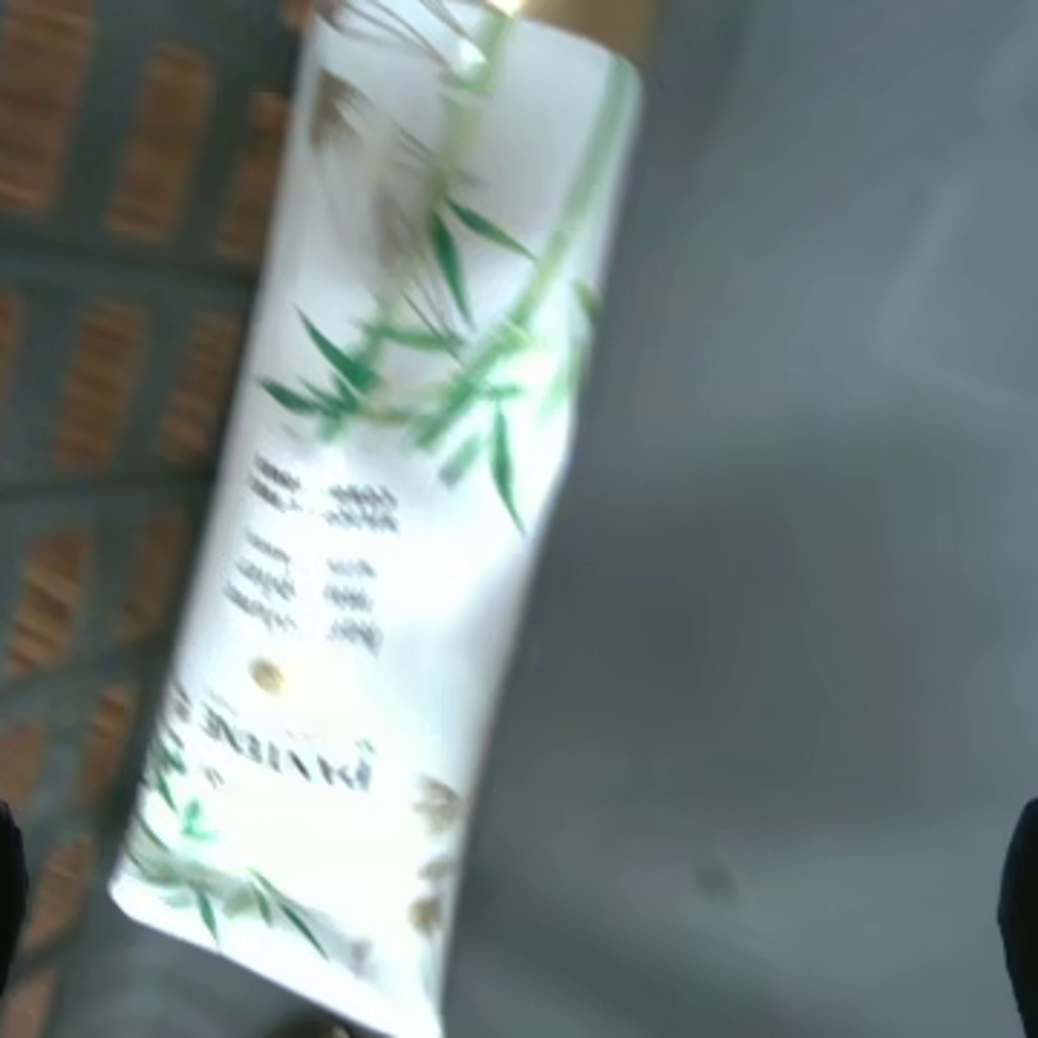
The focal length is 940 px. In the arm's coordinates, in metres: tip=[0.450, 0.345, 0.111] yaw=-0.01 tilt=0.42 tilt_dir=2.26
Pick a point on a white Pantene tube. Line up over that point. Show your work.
White Pantene tube: pixel (465, 105)
Spot straight below the gripper: (608, 653)
Offset right in the image ≈ -0.015 m
Offset up in the image ≈ 0.084 m
Image right, in the arm's axes = (cos(yaw), sin(yaw)) = (cos(-0.01), sin(-0.01)) = (1.000, -0.010)
Image up, in the arm's axes = (-sin(yaw), cos(yaw)) = (0.010, 1.000)
Move = offset right × image right + offset up × image up = -0.015 × (1.000, -0.010) + 0.084 × (0.010, 1.000) = (-0.014, 0.084) m
Target = tip + move = (0.450, 0.345) + (-0.014, 0.084) = (0.436, 0.429) m
Length of the move = √((-0.014)² + 0.084²) = 0.085 m
Lined up before the move (within 0.02 m)? 0.085 ≥ 0.02, so no
